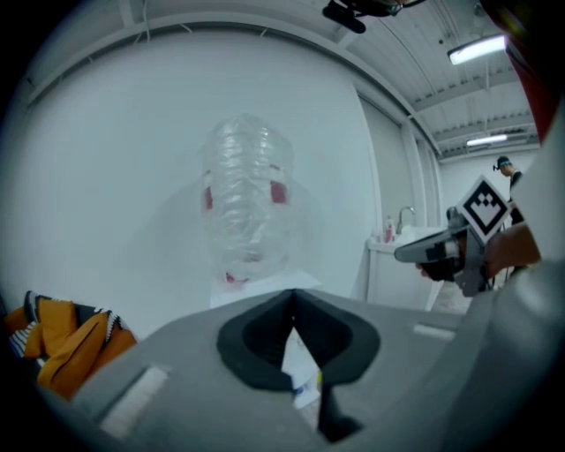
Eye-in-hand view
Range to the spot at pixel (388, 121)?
160.7 centimeters.
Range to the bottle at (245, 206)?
35.0 centimeters.
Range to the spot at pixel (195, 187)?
52.3 centimeters.
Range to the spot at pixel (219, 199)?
31.9 centimeters.
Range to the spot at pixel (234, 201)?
33.4 centimeters.
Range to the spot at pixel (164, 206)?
46.9 centimeters.
